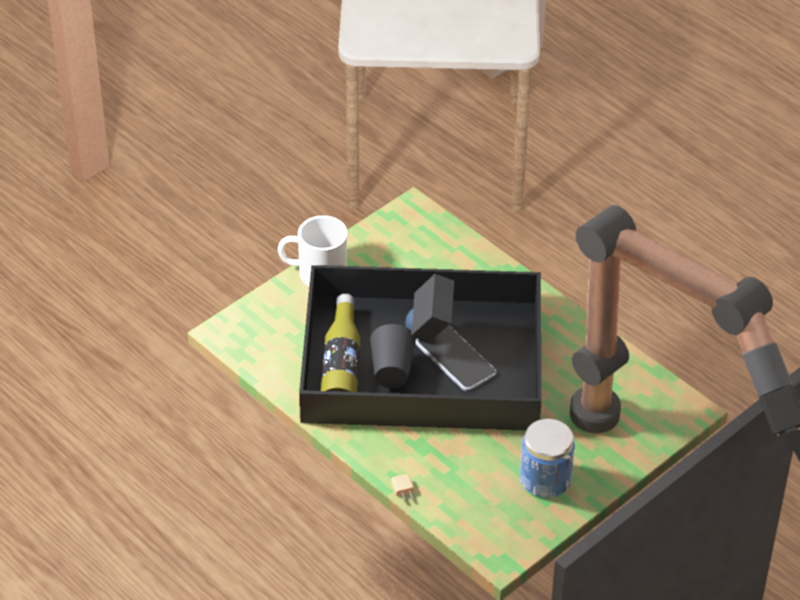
Operator: Estimate the real-world distance between the phone at x=458, y=359 and the jar at x=547, y=458. (in metres) No need to be exact. Number only.
Robot: 0.3
Operator: does the camera sit more than 5 m from the phone at x=458, y=359
Robot: No
Operator: Distance between the plug at x=403, y=486 and the box at x=432, y=307 please
(in metres) No need to be exact. Number only.
Robot: 0.3
Operator: Say the depth of the jar at x=547, y=458. (in metres) No need to be exact. Number only.
Robot: 3.5
Operator: Give me the range from the camera to the plug at x=403, y=486. (in metres) No need to be exact. Number only.
Robot: 3.6
Operator: Need the farther of the surface at x=213, y=455 and the surface at x=450, y=395 from the camera.
Robot: surface at x=213, y=455
Operator: In three-dimensional space, how far apart are the surface at x=370, y=348 and the surface at x=541, y=423, in metres? No need to be exact. Number only.
Robot: 0.4
